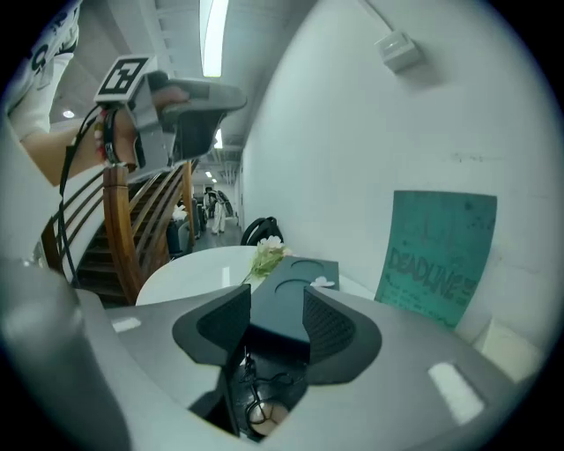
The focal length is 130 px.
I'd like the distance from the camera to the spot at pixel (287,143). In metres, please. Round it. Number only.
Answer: 0.70
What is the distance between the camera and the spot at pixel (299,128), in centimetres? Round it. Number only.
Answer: 57
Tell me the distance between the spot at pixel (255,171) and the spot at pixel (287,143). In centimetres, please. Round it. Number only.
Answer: 104
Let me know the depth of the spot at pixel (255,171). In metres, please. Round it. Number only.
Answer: 1.65
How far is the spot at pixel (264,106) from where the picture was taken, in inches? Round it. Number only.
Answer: 43
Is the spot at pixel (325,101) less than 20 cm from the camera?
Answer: no
